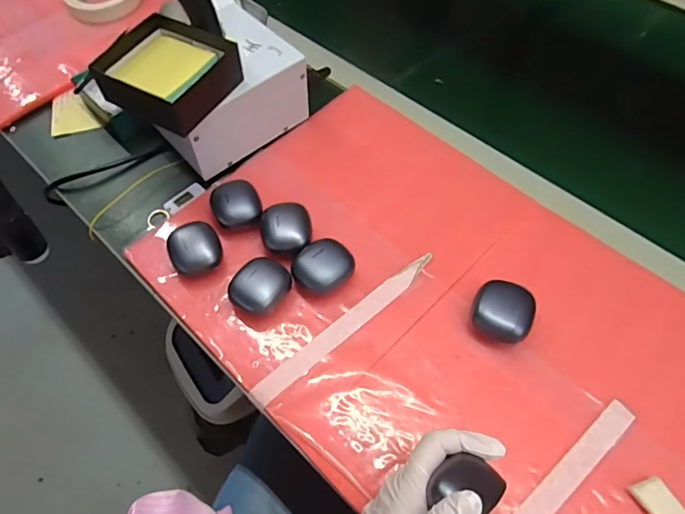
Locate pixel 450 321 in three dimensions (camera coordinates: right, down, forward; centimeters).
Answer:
(9.8, 6.1, 43.8)

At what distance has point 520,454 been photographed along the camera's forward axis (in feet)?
1.237

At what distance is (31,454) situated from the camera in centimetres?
108.6

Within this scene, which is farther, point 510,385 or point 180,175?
point 180,175

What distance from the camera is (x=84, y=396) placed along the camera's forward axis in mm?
1141

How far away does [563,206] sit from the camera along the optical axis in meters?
0.524

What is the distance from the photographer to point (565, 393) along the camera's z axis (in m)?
0.407

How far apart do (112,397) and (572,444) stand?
110.5cm

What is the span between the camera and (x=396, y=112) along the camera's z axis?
1.928 ft

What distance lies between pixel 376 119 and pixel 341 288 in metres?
0.233

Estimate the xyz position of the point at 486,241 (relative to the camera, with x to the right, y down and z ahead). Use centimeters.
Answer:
(14.3, -1.4, 48.7)

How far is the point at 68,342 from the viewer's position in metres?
1.181

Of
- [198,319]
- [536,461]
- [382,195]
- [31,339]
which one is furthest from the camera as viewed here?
[31,339]

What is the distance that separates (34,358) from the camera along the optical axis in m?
1.179

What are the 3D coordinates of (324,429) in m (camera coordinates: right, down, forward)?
(-0.016, 0.144, 0.383)

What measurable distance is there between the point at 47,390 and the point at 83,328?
0.182 metres

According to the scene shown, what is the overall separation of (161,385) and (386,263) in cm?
104.7

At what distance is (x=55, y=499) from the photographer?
1.028 m

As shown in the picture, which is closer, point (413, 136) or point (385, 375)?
point (385, 375)

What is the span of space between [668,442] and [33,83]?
818 millimetres

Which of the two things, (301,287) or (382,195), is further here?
(382,195)

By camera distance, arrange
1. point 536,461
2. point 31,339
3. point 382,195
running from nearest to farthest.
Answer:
point 536,461 < point 382,195 < point 31,339

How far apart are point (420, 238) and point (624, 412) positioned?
0.750 ft
